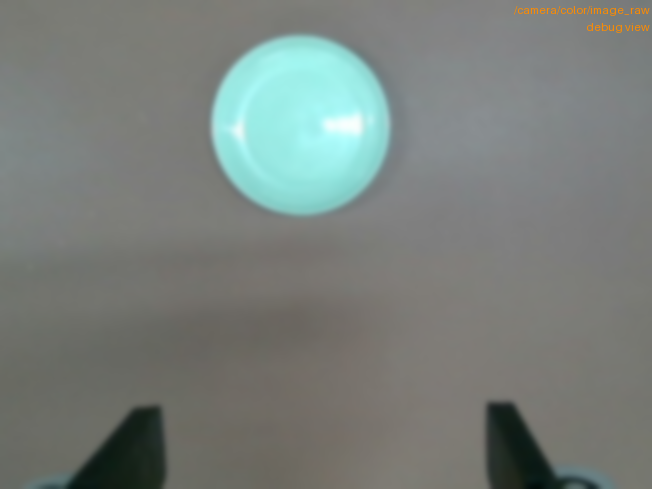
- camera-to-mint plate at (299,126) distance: 62.6 centimeters.
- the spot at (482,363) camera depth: 65.4 centimeters.
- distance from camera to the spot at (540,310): 64.1 centimeters.
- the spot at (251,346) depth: 67.1 centimeters.
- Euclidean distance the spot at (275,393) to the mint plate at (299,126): 32.1 centimeters.
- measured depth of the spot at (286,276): 65.7 centimeters.
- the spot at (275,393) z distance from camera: 67.7 centimeters.
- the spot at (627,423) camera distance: 65.2 centimeters.
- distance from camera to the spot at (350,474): 68.4 centimeters.
